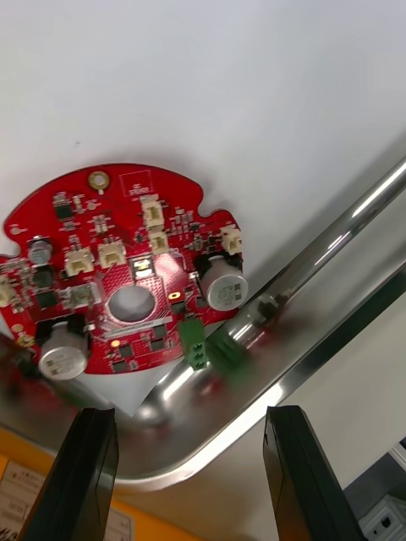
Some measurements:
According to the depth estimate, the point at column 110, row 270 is 11.9 cm from the camera.
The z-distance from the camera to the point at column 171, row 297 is 13.2 cm.
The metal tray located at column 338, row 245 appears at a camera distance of 13.7 cm.
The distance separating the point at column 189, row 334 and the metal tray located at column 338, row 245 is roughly 7.1 cm.
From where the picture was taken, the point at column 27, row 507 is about 13.5 cm away.
